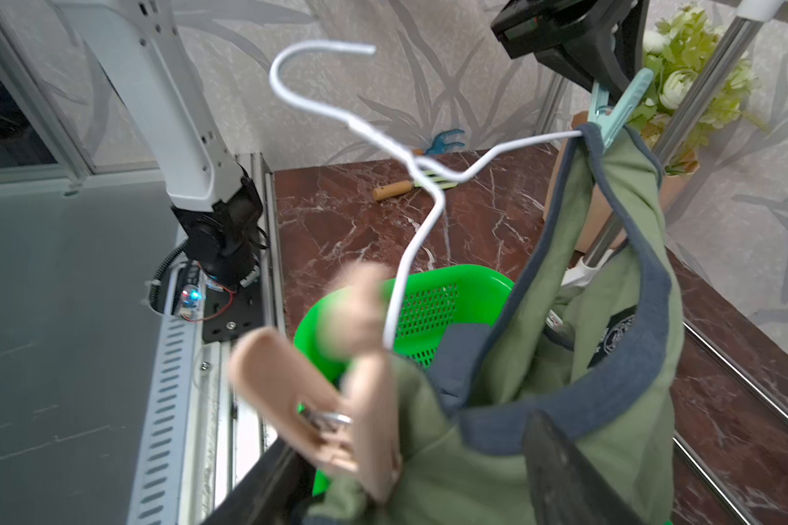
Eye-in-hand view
fingertips nearer the clothespin at pixel x=344, y=433 or the green basket at pixel x=461, y=293:
The clothespin
